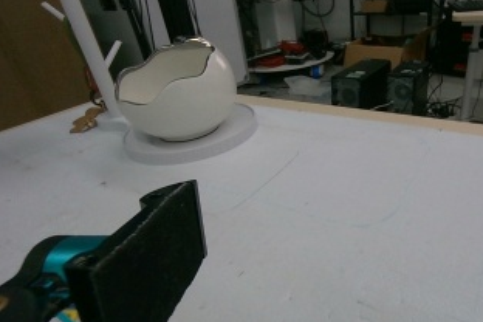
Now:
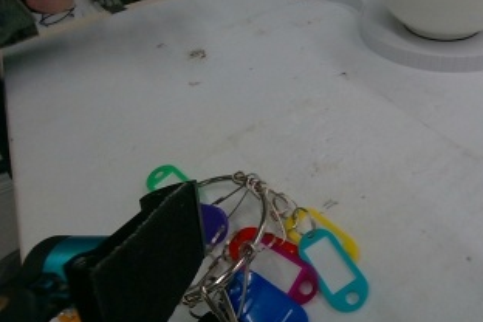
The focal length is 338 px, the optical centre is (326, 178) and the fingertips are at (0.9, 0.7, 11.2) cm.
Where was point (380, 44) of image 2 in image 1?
[138, 154]
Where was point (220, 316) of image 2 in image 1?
out of view
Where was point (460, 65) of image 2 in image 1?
[201, 154]
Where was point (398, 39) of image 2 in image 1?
[153, 147]
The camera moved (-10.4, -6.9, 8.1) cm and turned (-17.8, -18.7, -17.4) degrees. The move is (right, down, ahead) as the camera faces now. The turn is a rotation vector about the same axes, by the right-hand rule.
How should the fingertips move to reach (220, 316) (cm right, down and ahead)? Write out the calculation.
In image 1: out of view, so can't triangulate
Depth ~ 15.7 cm
Right of the camera = (x - centre x) * depth / focal length = (220 - 326) * 15.7 / 338 = -4.9 cm
Down from the camera = (y - centre y) * depth / focal length = (316 - 178) * 15.7 / 338 = 6.4 cm
Offset = (right, down, depth) - fingertips = (-4.9, 6.4, 15.7) - (0.9, 0.7, 11.2) = (-5.8, 5.7, 4.5) cm
Between the fingers? no
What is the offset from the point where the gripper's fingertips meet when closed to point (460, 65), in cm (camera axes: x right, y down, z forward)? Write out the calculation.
In image 1: (201, 154)
Lens distortion: small
Without the rotation = (201, 154) rotated by (17.8, 18.7, 17.4) degrees = (340, 26)
Shift in x = 340 - 460 = -120 px
Pixels from centre = 340 - 326 = 14 px
Depth = (focal length * move right - pixels from centre * move ahead) / shift = (338 * (-10.4) - 14 * 8.1) / (-120) = (-3515.2 - 113.4) / (-120) = -3628.6 / (-120) = 30.2 cm
Right of the camera ~ 12.1 cm
Down from the camera ~ -10.2 cm
Offset = (right, down, depth) - fingertips = (12.1, -10.2, 30.2) - (0.9, 0.7, 11.2) = (11.2, -10.9, 19.0) cm
Between the fingers? no
